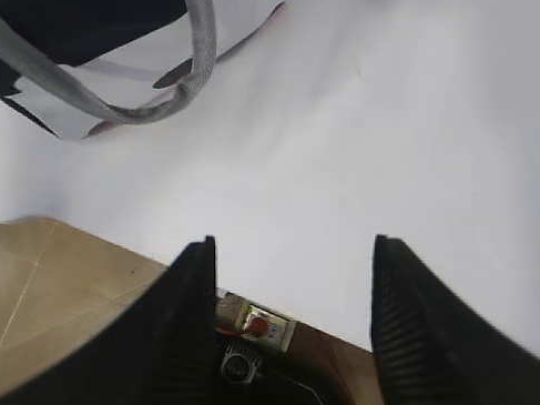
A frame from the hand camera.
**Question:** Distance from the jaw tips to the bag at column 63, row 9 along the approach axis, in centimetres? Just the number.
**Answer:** 19.6

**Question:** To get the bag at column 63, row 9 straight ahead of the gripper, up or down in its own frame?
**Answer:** up

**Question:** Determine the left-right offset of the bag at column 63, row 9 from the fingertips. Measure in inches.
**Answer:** left by 4.5

